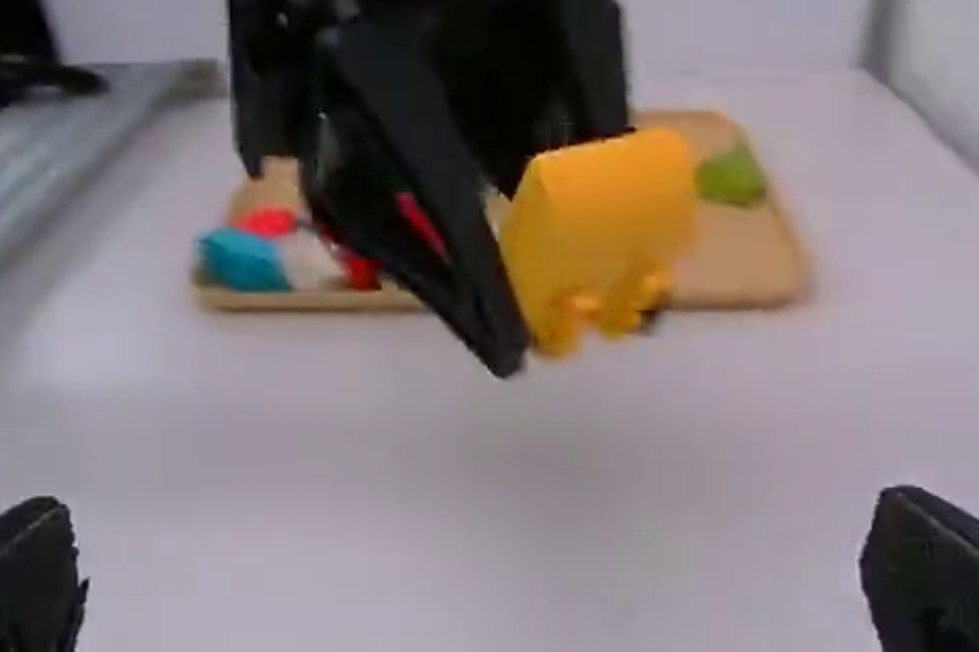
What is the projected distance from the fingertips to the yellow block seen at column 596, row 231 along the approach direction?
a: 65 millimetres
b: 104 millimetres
a

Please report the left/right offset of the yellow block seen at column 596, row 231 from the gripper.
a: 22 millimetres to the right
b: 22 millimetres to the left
a

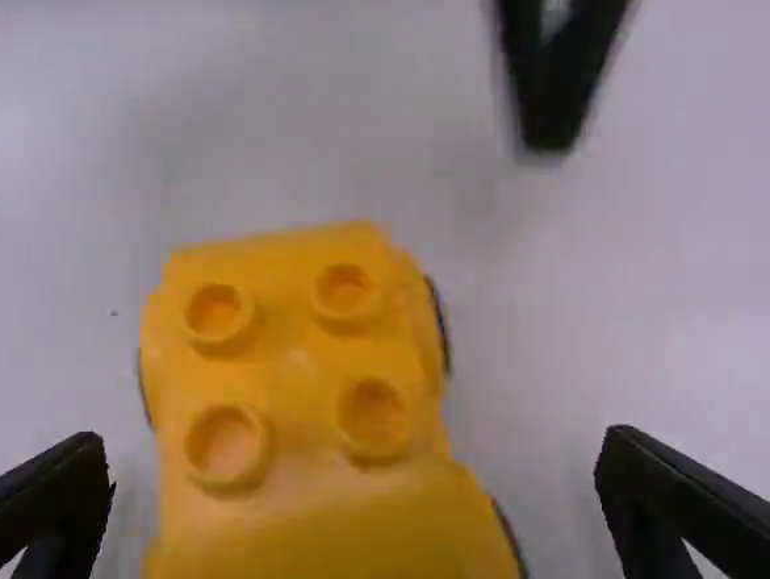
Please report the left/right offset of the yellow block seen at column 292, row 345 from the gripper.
9 millimetres to the left

